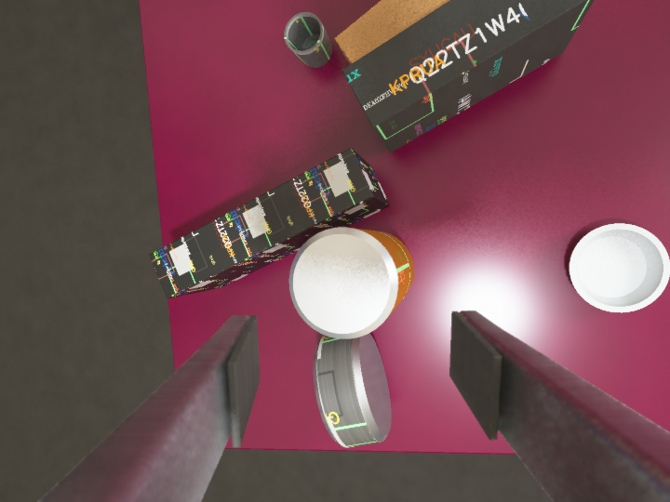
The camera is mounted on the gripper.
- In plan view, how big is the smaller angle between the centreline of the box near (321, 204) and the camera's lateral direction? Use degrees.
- 25 degrees
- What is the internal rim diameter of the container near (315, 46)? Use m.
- 0.028 m
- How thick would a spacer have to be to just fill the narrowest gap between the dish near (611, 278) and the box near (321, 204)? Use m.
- 0.139 m
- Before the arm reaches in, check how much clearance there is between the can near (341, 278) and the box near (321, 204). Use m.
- 0.010 m
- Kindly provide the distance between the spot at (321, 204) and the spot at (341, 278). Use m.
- 0.065 m
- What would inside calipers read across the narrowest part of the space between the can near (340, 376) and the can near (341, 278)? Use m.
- 0.008 m
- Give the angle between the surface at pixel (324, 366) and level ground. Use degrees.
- 37 degrees
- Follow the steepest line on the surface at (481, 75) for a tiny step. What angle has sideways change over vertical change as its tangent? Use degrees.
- 0 degrees
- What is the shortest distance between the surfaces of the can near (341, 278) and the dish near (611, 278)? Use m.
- 0.112 m
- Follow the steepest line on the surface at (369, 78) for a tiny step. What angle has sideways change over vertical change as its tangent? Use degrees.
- 90 degrees
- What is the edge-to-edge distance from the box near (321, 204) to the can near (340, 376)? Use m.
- 0.073 m
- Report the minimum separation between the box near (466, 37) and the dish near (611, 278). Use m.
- 0.126 m
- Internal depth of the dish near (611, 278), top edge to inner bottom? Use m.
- 0.014 m
